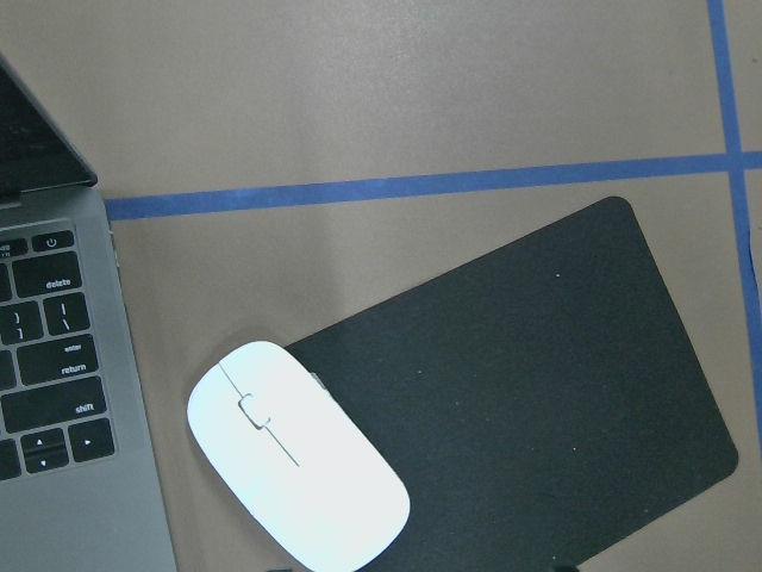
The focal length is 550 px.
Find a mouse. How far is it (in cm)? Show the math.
Pixel: (270, 429)
Edge pixels: (243, 503), (348, 417)
Size in the image = sqrt((348 - 243)^2 + (503 - 417)^2) = 136 px
Real size ≈ 6.0 cm
Distance = focal length * real size / size in the image = 550 * 6.0 / 136 = 24.3 cm
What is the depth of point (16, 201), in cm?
23.9
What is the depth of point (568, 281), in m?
0.29
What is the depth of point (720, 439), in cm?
29.8
